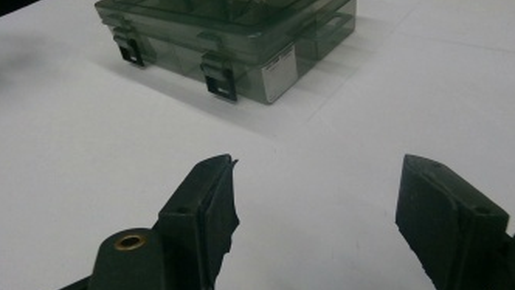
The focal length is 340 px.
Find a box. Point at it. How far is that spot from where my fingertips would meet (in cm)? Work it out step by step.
Where the fingertips would meet: at (315, 197), depth ≈ 11.2 cm
Box: at (233, 33), depth ≈ 20.8 cm
Forward = object depth - fingertip depth = 20.8 - 11.2 = 9.6 cm
Right of the fingertips ≈ -4.3 cm
Down from the fingertips ≈ -9.5 cm
Straight-line distance = sqrt(forward^2 + right^2 + down^2) = sqrt(9.6^2 + (-4.3)^2 + (-9.5)^2) = 14.2 cm
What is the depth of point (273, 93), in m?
0.236
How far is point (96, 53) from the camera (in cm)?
33.5
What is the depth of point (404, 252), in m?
0.154
